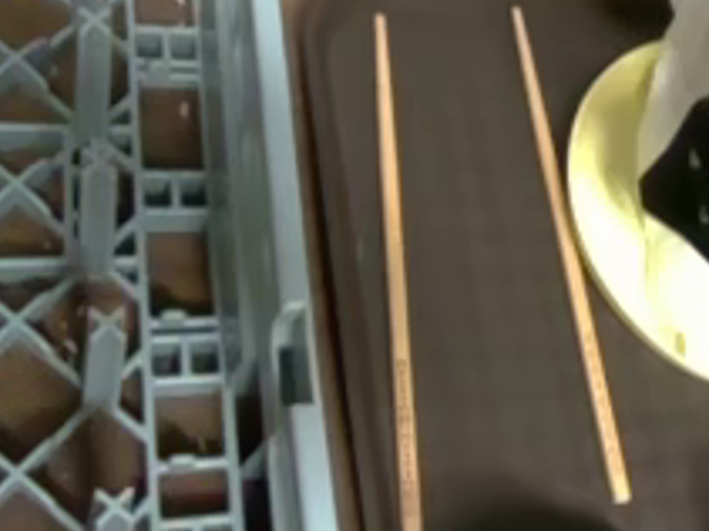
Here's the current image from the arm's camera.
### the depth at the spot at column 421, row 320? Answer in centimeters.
45.1 cm or so.

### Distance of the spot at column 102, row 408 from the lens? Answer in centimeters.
Estimated at 39.9 cm.

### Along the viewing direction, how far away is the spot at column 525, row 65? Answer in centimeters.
Roughly 51.5 cm from the viewpoint.

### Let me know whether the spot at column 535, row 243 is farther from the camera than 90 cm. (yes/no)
no

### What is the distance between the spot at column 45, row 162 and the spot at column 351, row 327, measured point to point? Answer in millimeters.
I get 131 mm.

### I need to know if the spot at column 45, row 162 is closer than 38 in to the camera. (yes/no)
yes

